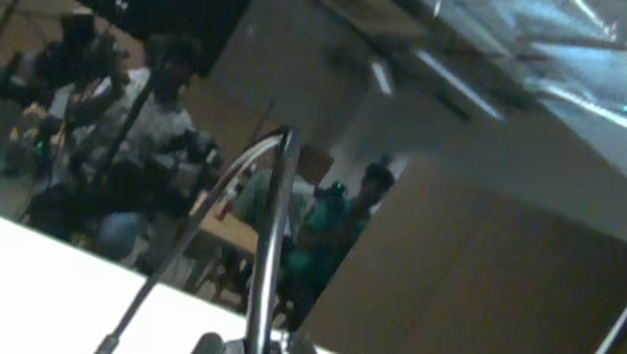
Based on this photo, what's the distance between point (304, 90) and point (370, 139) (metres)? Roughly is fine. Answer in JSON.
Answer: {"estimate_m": 0.4}
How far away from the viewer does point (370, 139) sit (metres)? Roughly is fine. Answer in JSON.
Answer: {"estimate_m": 2.2}
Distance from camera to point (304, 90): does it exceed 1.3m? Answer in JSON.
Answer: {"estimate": true}
